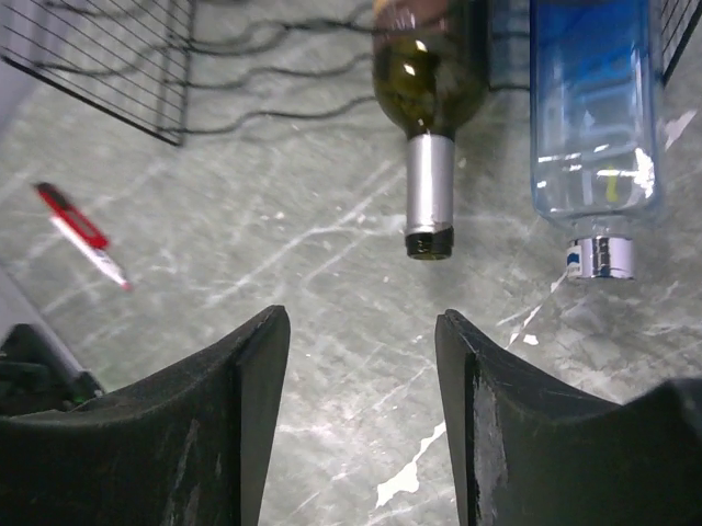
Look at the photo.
Which way the silver cap near (599,256) moves to reach the dark wine bottle near (431,41), left or right in the image: left.
Shifting the blue bottle near (596,52) onto where the dark wine bottle near (431,41) is means going, along the camera's axes, 8.5 cm left, 1.4 cm up and 2.0 cm forward.
The way the silver cap near (599,256) must go, vertically in the frame, to land at the dark wine bottle near (431,41) is up.
